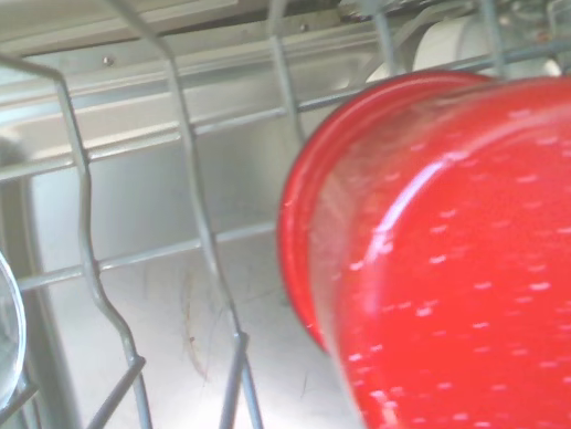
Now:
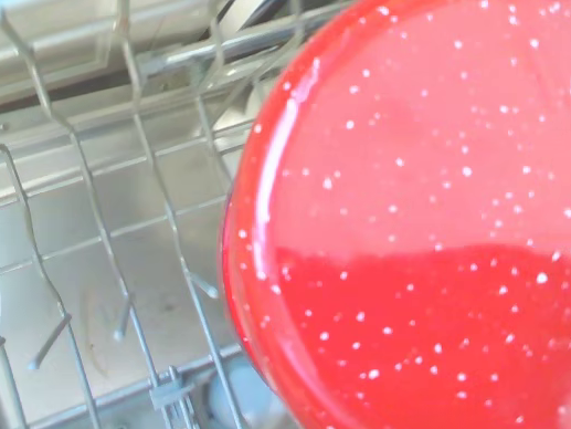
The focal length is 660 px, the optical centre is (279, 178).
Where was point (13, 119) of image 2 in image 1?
[119, 53]
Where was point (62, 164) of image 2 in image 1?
[173, 113]
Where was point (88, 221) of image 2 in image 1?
[200, 187]
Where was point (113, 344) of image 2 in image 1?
[217, 341]
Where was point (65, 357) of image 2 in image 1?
[160, 350]
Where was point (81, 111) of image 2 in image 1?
[201, 48]
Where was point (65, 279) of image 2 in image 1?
[167, 255]
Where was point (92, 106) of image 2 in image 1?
[214, 44]
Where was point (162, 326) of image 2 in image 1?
[278, 325]
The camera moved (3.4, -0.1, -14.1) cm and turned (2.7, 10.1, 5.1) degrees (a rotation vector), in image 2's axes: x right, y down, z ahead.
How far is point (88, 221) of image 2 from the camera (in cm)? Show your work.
Match in image 1: (200, 187)
Lens distortion: small
Without the rotation = (200, 187) rotated by (-2.7, -10.1, -5.1) degrees = (81, 232)
Disparity in y = 232 - 221 = 11 px
Pixels from centre = 232 - 178 = 54 px
Depth = (focal length * move down - pixels from centre * move ahead) / disparity = (660 * (-0.1) - 54 * (-14.1)) / 11 = (-66 - (-761.4)) / 11 = 695.4 / 11 = 63.2 cm
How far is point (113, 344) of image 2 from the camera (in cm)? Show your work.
Match in image 1: (217, 341)
Lens distortion: small
Without the rotation = (217, 341) rotated by (-2.7, -10.1, -5.1) degrees = (112, 391)
Disparity in y = 391 - 344 = 47 px
Pixels from centre = 391 - 178 = 213 px
Depth = (focal length * move down - pixels from centre * move ahead) / disparity = (660 * (-0.1) - 213 * (-14.1)) / 47 = (-66 - (-3003.3)) / 47 = 2937.3 / 47 = 62.5 cm
